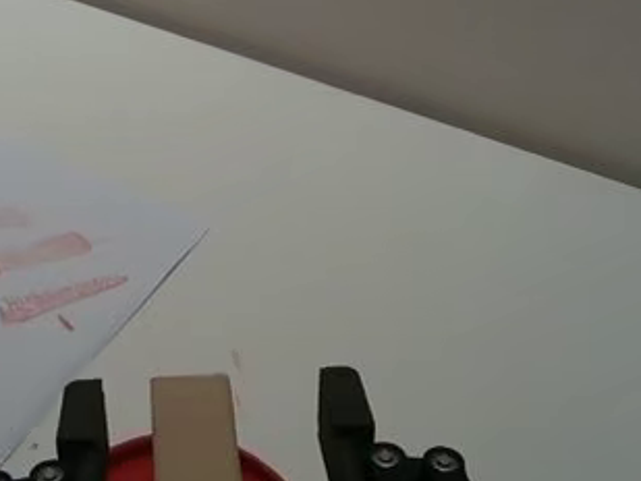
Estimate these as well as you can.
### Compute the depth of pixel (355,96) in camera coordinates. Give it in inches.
14.5 inches

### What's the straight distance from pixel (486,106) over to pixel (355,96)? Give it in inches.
2.3 inches

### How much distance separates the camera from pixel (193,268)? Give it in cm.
26.9 centimetres

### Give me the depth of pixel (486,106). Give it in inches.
14.9 inches

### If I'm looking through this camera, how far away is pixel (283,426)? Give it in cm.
23.0 centimetres

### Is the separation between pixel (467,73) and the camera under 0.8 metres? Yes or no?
yes

